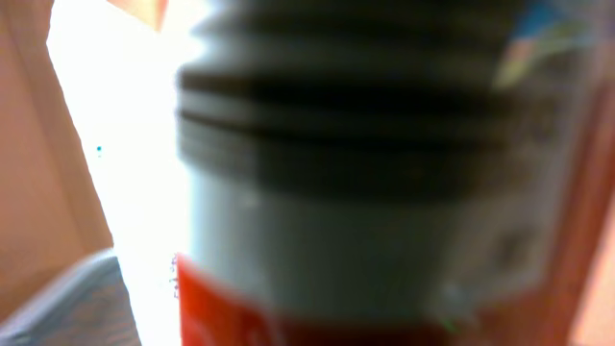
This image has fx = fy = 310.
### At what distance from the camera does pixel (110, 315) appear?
42.3 centimeters.

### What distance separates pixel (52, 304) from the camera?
35.4 centimeters.

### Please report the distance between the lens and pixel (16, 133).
43.8 centimeters.

